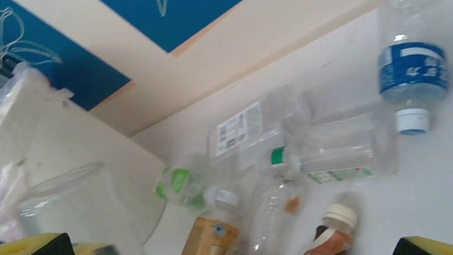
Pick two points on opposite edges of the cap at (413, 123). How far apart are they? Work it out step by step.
True span ~ 2.7 cm
Edge pixels: (413, 108), (413, 134)
Span in pixels = 134 - 108 = 26 px
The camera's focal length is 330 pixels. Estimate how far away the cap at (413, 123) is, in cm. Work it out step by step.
Distance = focal length * true span / span in pixels = 330 * 2.7 / 26 = 34.3 cm
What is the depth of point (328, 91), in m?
0.462
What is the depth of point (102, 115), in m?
0.816
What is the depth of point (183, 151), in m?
0.657
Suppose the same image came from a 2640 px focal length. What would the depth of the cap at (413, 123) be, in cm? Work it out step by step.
Distance = focal length * true span / span in pixels = 2640 * 2.7 / 26 = 274.2 cm
